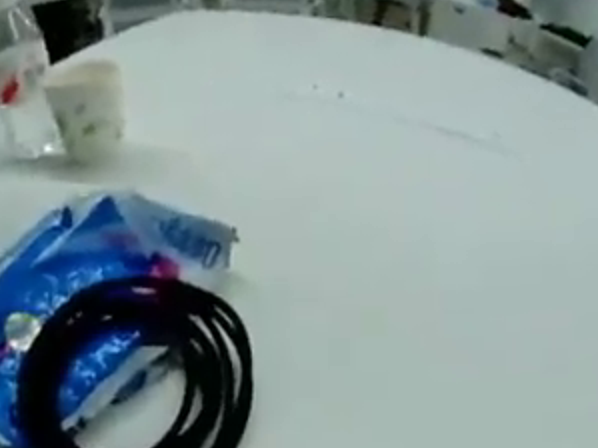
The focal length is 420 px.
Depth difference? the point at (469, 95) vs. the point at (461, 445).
42.1 cm farther.
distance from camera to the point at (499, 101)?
Roughly 60.8 cm.
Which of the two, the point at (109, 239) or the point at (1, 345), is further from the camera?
The point at (109, 239) is further away.
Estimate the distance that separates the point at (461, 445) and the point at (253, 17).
My estimate is 97.9 cm.
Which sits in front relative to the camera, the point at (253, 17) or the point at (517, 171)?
The point at (517, 171) is the nearer one.
